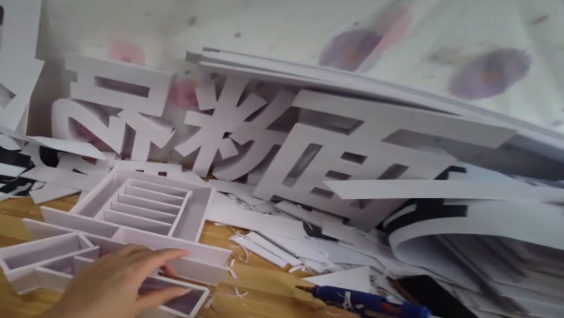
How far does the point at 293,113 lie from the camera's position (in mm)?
557

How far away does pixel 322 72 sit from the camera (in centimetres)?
54.0

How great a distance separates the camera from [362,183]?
1.520 feet

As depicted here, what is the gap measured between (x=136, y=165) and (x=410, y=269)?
53.1 centimetres

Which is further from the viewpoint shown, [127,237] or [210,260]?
[210,260]

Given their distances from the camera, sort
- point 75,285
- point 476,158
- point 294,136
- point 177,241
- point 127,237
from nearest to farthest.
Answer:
point 75,285
point 127,237
point 177,241
point 294,136
point 476,158

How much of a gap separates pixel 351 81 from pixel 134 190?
1.349ft

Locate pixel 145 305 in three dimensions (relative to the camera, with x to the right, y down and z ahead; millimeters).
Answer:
(-105, 163, 179)

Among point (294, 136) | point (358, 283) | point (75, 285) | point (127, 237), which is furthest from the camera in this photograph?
point (294, 136)

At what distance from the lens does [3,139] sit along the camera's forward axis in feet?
0.976

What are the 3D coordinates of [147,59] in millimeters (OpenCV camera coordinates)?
(-246, -254, 504)

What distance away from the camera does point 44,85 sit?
1.721ft

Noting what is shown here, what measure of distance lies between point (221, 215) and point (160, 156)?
0.273m

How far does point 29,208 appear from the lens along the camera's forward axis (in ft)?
0.966

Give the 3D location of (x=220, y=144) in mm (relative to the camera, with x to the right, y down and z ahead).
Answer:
(-119, -43, 552)

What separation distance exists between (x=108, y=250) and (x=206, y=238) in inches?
7.13

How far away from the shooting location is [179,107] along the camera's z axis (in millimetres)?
557

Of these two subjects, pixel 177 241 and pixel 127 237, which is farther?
pixel 177 241

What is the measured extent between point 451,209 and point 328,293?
0.235 metres

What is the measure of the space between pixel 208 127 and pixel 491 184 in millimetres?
449

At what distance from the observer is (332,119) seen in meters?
0.557

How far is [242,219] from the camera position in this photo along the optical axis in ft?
1.537

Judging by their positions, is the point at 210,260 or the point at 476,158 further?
the point at 476,158
